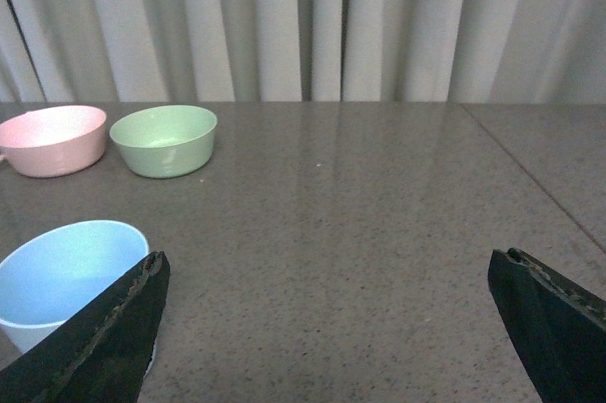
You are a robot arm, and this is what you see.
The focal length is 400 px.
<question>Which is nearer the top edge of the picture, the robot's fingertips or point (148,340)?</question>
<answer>The robot's fingertips are closer to the top edge than point (148,340).</answer>
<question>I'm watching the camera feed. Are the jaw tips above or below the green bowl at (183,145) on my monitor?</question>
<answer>In the photo, the jaw tips are below the green bowl at (183,145).</answer>
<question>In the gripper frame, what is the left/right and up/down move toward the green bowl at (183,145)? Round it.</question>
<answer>The alignment correction needed for the green bowl at (183,145) in the gripper frame is 5in left and 5in down.</answer>
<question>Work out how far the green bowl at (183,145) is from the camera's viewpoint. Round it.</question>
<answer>Close to 16in.</answer>
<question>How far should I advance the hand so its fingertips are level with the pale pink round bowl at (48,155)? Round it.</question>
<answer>Close to 12in.</answer>
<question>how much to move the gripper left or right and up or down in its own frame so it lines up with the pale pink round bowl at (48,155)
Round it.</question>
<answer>The alignment correction needed for the pale pink round bowl at (48,155) in gripper coordinates is 10in left and 5in down.</answer>
